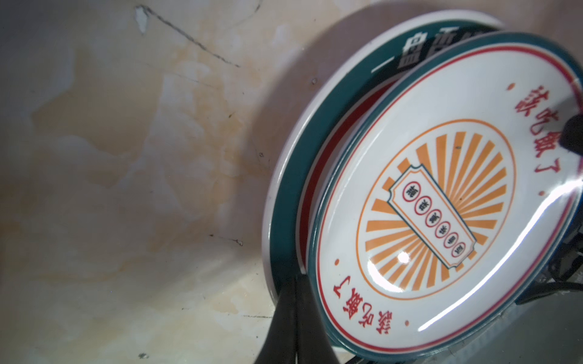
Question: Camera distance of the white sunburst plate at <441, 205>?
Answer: 12 cm

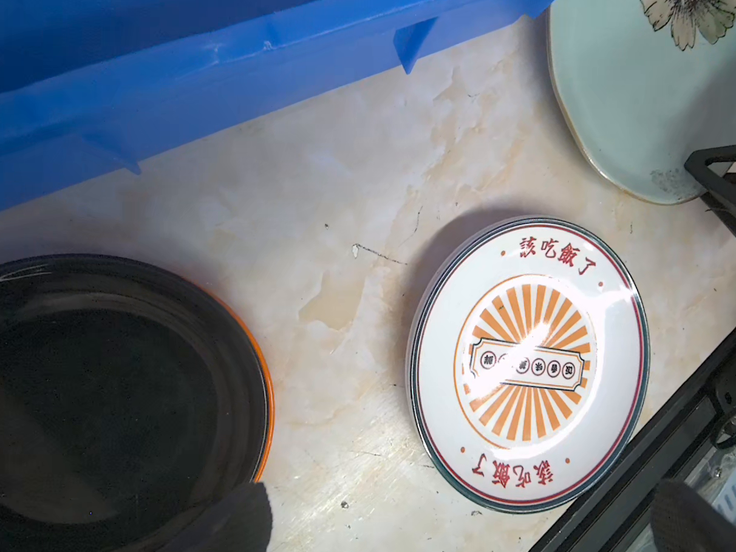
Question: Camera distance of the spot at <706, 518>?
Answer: 7 cm

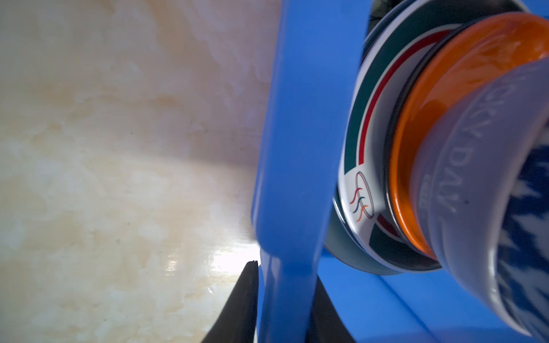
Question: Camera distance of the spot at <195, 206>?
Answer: 14 cm

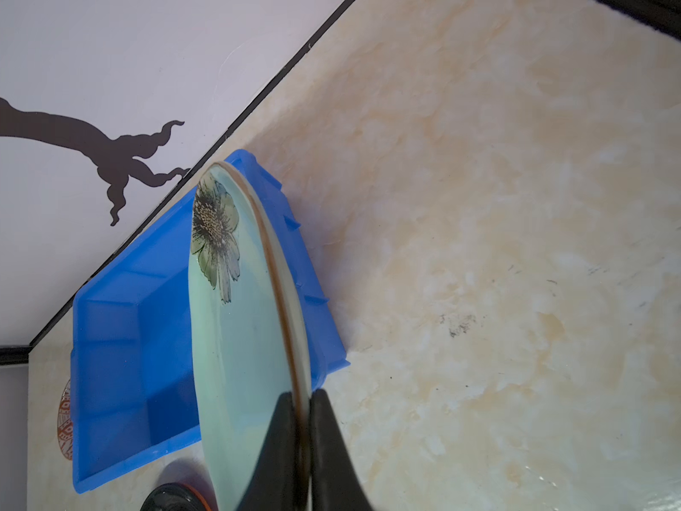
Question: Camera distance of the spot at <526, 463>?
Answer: 25 cm

